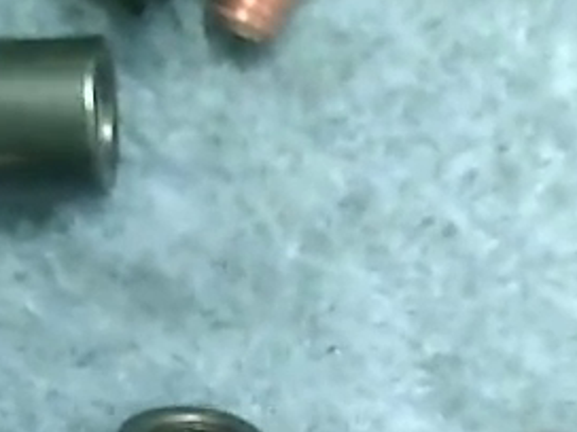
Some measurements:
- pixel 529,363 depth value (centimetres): 12.3
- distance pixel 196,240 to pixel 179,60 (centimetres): 2.2
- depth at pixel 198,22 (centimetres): 11.4
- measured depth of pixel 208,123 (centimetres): 11.6
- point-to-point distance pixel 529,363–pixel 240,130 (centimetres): 4.7
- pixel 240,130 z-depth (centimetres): 11.6
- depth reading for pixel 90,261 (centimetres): 11.8
